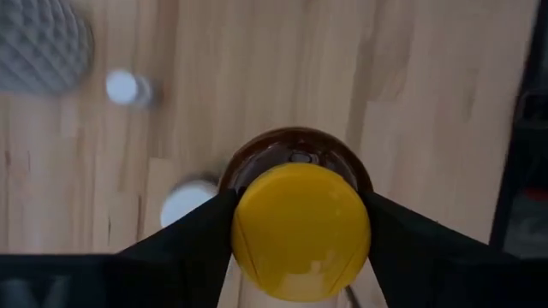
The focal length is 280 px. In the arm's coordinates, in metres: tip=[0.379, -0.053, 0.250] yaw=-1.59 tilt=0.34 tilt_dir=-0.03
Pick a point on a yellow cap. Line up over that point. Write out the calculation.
Yellow cap: pixel (301, 232)
Spot straight below the gripper: (301, 205)
Gap right in the image ≈ -0.001 m
Gap up in the image ≈ -0.004 m
Image right, in the arm's axes = (cos(yaw), sin(yaw)) = (cos(-1.59), sin(-1.59)) = (-0.019, -1.000)
Image up, in the arm's axes = (-sin(yaw), cos(yaw)) = (1.000, -0.019)
Move = gap right × image right + gap up × image up = -0.001 × (-0.019, -1.000) + (-0.004) × (1.000, -0.019) = (-0.004, 0.001) m
Target = tip + move = (0.379, -0.053) + (-0.004, 0.001) = (0.375, -0.052) m
Length of the move = √((-0.004)² + 0.001²) = 0.004 m
Lined up to begin with (within 0.02 m)? 0.004 < 0.02, so yes
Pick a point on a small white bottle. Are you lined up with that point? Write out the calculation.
Small white bottle: pixel (130, 90)
Spot straight below the gripper: (301, 205)
Gap right in the image ≈ -0.163 m
Gap up in the image ≈ 0.087 m
Image right, in the arm's axes = (cos(yaw), sin(yaw)) = (cos(-1.59), sin(-1.59)) = (-0.019, -1.000)
Image up, in the arm's axes = (-sin(yaw), cos(yaw)) = (1.000, -0.019)
Move = gap right × image right + gap up × image up = -0.163 × (-0.019, -1.000) + 0.087 × (1.000, -0.019) = (0.090, 0.161) m
Target = tip + move = (0.379, -0.053) + (0.090, 0.161) = (0.469, 0.108) m
Length of the move = √(0.090² + 0.161²) = 0.184 m
Lined up (within 0.02 m)? 0.184 ≥ 0.02, so no
